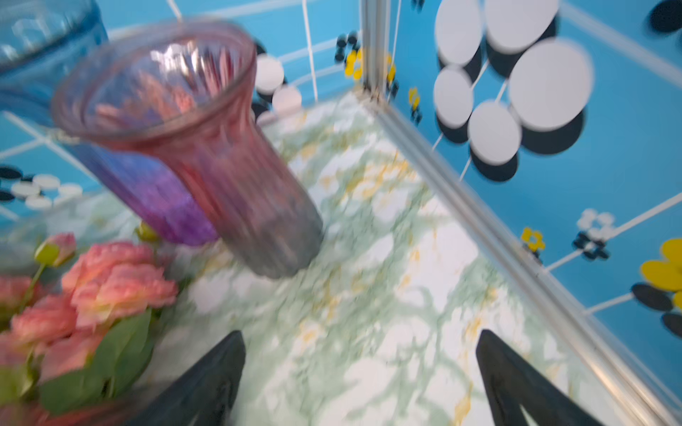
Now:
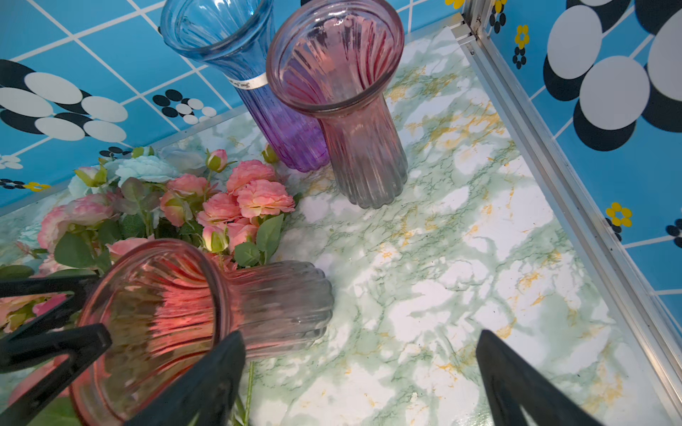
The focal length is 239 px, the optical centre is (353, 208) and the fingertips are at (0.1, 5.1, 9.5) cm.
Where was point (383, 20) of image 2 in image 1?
[227, 37]
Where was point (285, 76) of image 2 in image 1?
[94, 109]
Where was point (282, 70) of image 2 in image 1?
[92, 103]
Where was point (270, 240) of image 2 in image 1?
[126, 356]
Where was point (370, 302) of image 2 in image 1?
[290, 415]
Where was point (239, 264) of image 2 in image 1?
[54, 412]
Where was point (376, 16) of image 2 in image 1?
[218, 36]
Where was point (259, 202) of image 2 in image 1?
[108, 298]
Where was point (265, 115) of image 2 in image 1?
[116, 178]
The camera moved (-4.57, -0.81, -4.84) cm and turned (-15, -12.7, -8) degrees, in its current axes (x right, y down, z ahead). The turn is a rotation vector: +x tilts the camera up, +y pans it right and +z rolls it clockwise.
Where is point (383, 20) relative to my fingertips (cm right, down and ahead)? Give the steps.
Match in image 1: (227, 37)
Lens distortion: small
With the camera's turn undone = (227, 37) rotated by (15, 12.7, 8) degrees = (298, -76)
Parallax in y = -76 - 20 = -96 px
Pixels from centre = -76 - 208 = -284 px
Depth = (focal length · move down - pixels from centre · move ahead) / parallax = (239 · (-0.81) - (-284) · (-4.84)) / (-96) = (-193.59 - 1374.56) / (-96) = -1568.15 / (-96) = 16.3 cm
Right of the camera ≈ 2.0 cm
Down from the camera ≈ -12.0 cm
From the fingertips = (right, down, depth) - fingertips = (2.0, -12.0, 16.3) - (0.1, 5.1, 9.5) = (1.9, -17.1, 6.8) cm
Between the fingers? no
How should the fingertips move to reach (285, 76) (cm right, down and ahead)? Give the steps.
Match in image 1: (94, 109)
Lens distortion: small
With the camera's turn undone = (94, 109) rotated by (15, 12.7, 8) degrees = (177, 21)
Parallax in x = 177 - 285 = -108 px
Pixels from centre = 177 - 353 = -176 px
Depth = (focal length · move right - pixels from centre · move ahead) / parallax = (239 · (-4.57) - (-176) · (-4.84)) / (-108) = (-1092.23 - 851.84) / (-108) = -1944.07 / (-108) = 18.0 cm
Right of the camera ≈ -5.2 cm
Down from the camera ≈ -9.3 cm
From the fingertips = (right, down, depth) - fingertips = (-5.2, -9.3, 18.0) - (0.1, 5.1, 9.5) = (-5.3, -14.4, 8.5) cm
Between the fingers? no
